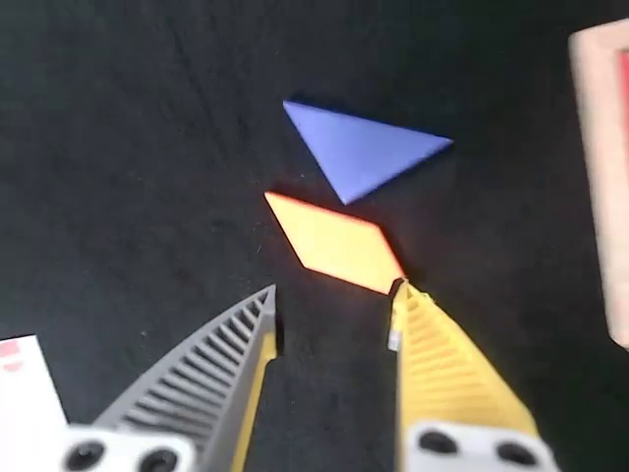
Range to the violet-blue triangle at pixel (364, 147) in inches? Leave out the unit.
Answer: 6.9
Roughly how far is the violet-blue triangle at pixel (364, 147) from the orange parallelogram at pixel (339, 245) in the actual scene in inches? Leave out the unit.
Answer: 1.6
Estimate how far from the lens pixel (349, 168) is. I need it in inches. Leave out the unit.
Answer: 7.0
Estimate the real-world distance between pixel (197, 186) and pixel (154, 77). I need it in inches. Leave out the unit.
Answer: 1.9
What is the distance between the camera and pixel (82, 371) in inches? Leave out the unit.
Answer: 8.9
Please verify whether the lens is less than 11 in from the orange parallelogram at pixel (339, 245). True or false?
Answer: True.
